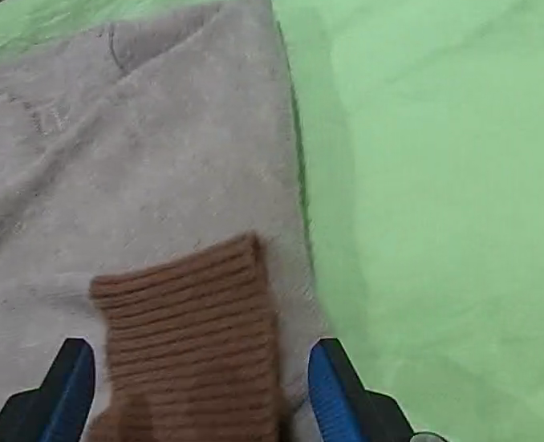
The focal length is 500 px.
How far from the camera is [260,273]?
15.6 centimetres

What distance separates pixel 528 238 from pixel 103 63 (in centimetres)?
19.5

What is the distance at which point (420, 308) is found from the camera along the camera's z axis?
0.15 m

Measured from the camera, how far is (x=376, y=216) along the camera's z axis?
167 mm

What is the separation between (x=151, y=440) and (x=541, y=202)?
0.15 metres

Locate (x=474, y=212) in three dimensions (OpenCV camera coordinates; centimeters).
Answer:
(6.9, -0.3, 15.8)

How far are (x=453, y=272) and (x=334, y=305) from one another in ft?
0.13

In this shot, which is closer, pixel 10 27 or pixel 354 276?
pixel 354 276

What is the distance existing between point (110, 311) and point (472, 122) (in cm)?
14.8

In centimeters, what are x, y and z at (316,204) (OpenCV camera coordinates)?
(1.6, -0.6, 17.4)

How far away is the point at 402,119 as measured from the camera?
0.581 feet

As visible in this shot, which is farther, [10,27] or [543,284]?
[10,27]

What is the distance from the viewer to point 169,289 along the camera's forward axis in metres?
0.16

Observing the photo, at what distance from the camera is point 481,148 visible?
16.5 centimetres

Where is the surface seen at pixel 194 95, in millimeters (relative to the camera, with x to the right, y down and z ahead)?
(-31, -51, 196)

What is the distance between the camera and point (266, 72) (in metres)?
0.19

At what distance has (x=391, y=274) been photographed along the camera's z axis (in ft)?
0.52

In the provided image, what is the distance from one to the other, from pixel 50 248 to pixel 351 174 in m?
0.12

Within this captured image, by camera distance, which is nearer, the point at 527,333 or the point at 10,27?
the point at 527,333

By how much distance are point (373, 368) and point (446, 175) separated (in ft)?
0.23

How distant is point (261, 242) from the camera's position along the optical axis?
16.2 cm
